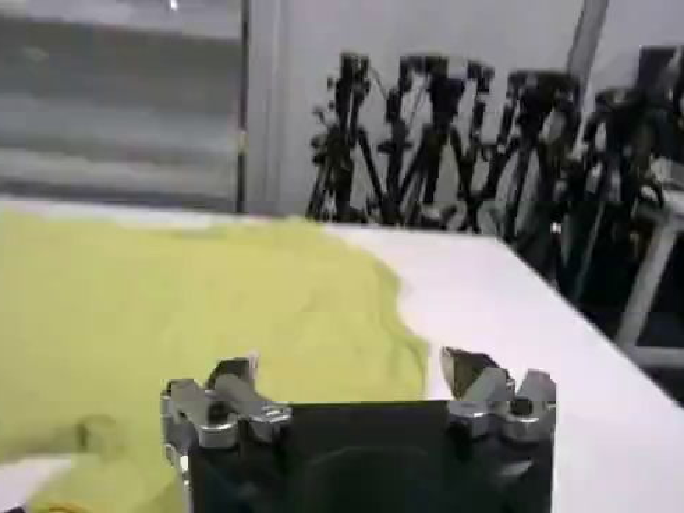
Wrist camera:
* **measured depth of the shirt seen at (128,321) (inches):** 13.6
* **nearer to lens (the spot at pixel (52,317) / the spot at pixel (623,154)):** spot at pixel (52,317)
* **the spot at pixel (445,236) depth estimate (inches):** 22.9
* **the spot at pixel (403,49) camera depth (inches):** 62.4
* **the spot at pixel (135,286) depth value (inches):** 15.4
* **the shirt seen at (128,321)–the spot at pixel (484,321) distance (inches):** 11.6
